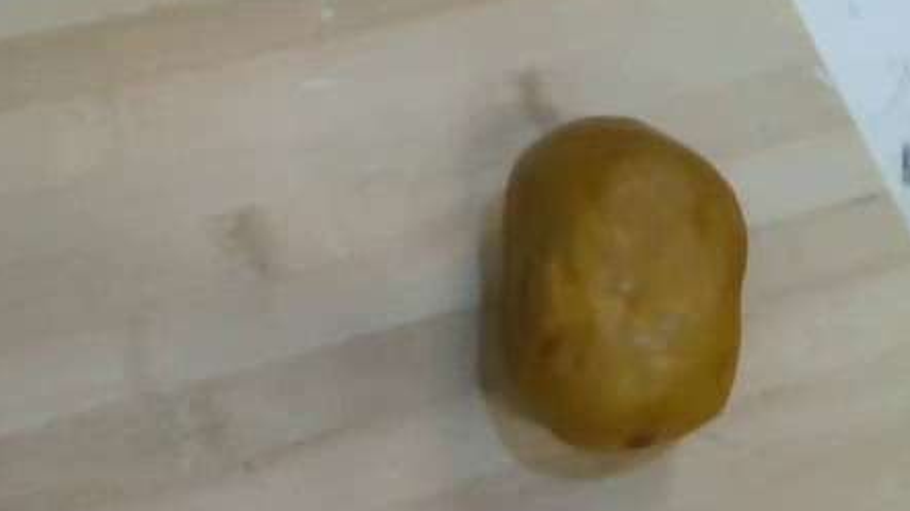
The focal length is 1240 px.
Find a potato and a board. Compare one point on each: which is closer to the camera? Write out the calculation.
Potato: pixel (620, 283), depth ≈ 30.2 cm
Board: pixel (73, 341), depth ≈ 34.1 cm
Comparison: 30.2 < 34.1
Answer: potato
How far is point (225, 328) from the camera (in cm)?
34.6
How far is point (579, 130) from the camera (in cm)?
33.0
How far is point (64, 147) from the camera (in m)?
0.361
